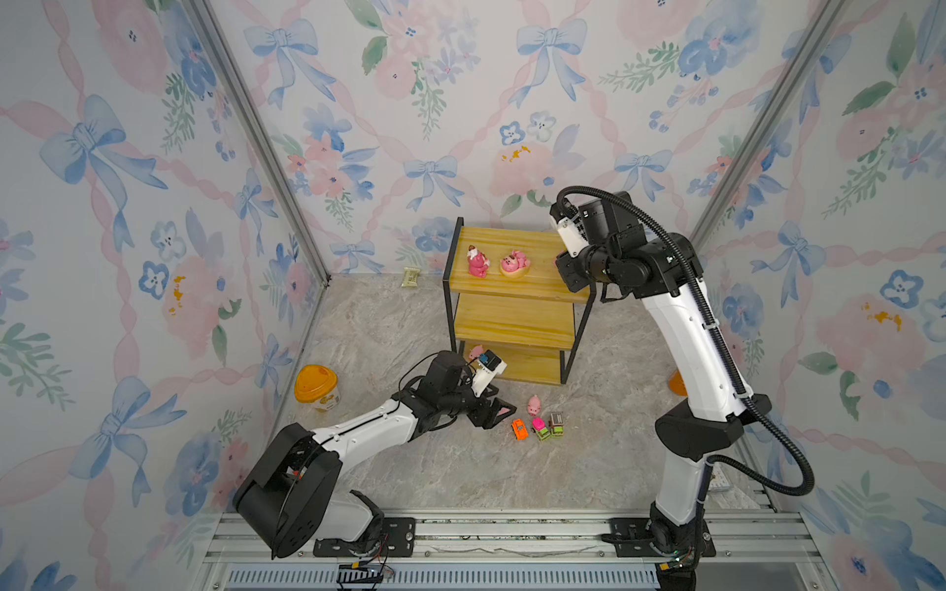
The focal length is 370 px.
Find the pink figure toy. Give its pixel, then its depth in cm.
(479, 264), 71.7 cm
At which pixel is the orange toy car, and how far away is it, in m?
(520, 431), 0.879 m
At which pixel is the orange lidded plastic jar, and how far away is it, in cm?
(316, 385), 85.3 cm
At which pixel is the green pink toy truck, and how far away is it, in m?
(538, 424), 0.880 m
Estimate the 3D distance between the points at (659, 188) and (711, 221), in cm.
18.8
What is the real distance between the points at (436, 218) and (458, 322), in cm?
36.9
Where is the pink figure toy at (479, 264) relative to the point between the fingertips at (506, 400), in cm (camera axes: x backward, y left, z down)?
11.2, 6.1, -29.1
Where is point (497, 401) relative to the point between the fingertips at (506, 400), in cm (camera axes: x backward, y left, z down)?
8.9, 2.3, -1.8
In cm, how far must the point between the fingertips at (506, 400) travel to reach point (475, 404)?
10.7
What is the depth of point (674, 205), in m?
1.049
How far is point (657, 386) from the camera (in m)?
0.973
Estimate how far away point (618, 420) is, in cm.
91.7
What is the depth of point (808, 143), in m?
0.772
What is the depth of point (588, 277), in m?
0.594
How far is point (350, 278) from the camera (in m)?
1.235
